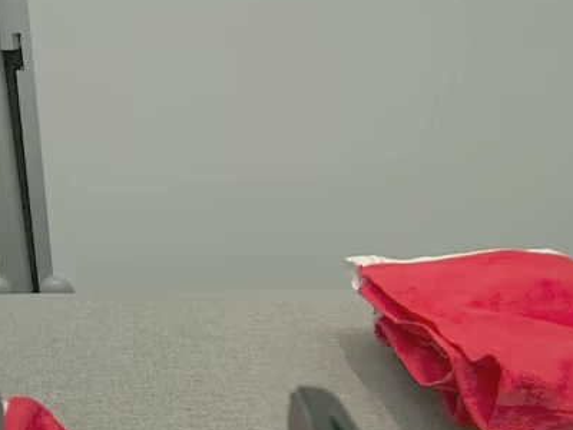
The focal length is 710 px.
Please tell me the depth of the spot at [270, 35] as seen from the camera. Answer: Its depth is about 74.8 cm.
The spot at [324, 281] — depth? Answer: Maybe 83.8 cm.
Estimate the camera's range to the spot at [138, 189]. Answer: Looks like 77.4 cm.
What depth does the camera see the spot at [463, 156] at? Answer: The depth is 82.1 cm.
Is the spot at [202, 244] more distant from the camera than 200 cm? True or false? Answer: false
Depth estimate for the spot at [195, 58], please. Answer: It's about 74.3 cm away.
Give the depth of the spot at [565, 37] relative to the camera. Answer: Around 79.8 cm.
